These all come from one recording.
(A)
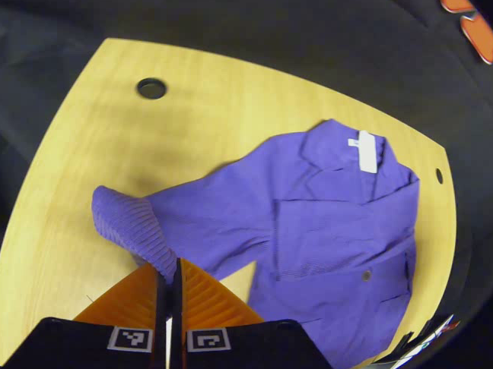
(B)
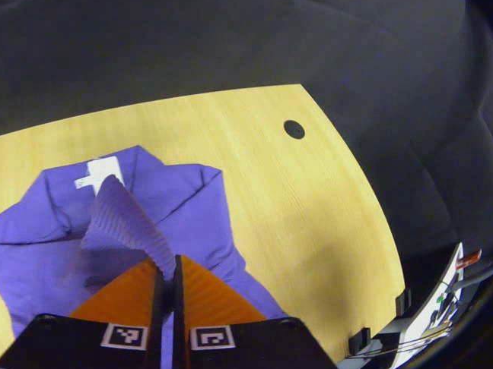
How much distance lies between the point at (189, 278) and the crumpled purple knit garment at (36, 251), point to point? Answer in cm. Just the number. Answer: 31.7
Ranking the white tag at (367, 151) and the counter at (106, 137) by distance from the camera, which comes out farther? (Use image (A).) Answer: white tag
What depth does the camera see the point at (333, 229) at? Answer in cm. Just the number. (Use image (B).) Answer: 48.1
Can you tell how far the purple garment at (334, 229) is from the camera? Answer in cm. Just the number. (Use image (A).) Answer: 38.5
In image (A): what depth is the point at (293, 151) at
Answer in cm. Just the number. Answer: 40.6
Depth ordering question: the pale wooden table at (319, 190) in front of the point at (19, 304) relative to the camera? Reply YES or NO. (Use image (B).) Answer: NO
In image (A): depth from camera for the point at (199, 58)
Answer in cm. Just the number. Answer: 41.9
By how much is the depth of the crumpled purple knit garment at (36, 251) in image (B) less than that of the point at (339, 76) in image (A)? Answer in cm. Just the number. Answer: 24.3
